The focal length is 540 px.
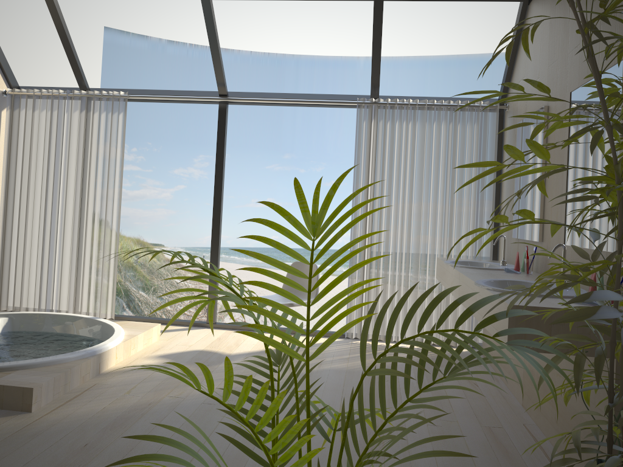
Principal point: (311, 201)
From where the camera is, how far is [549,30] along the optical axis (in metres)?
3.49

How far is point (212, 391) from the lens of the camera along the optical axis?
0.90 m

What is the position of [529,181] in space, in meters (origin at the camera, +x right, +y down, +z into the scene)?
(1.49, -0.14, 3.70)

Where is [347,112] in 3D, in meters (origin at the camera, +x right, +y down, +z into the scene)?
(1.02, -2.48, 15.11)

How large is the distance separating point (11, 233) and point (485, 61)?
40.9 feet

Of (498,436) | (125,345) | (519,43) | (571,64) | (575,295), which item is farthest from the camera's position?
(519,43)

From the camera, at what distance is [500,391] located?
11.4 ft

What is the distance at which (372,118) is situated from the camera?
15.2ft

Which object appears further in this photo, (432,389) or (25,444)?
(25,444)

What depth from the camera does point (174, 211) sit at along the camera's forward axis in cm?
1457

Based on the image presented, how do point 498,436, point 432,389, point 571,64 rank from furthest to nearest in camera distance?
point 571,64 → point 498,436 → point 432,389

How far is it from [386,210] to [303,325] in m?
11.0

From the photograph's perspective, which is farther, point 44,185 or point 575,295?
point 44,185

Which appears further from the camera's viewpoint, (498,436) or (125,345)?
(125,345)

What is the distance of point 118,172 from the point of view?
493cm

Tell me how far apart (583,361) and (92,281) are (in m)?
4.64

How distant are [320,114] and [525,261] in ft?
40.1

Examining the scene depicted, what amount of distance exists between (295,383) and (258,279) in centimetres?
1415

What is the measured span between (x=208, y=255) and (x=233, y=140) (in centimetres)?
326

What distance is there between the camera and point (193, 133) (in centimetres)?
1475

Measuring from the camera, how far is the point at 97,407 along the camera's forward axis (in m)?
2.85

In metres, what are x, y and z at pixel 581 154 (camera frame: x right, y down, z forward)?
(1.42, -0.24, 2.84)

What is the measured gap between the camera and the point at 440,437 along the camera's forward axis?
30.6 inches
